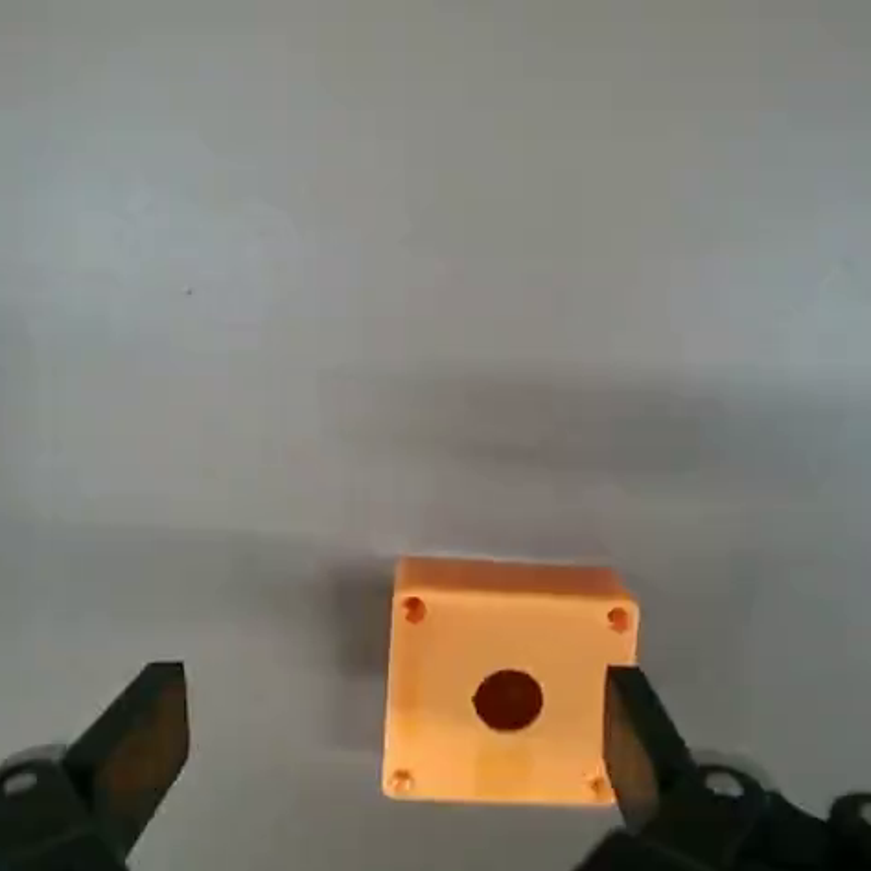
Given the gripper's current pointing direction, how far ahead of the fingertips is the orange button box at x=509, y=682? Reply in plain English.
About 2.5 inches along the axis.
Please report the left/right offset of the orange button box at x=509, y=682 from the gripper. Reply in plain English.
That's 1.2 inches right.
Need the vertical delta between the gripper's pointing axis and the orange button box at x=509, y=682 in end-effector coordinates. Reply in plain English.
A correction of 1.2 inches down.
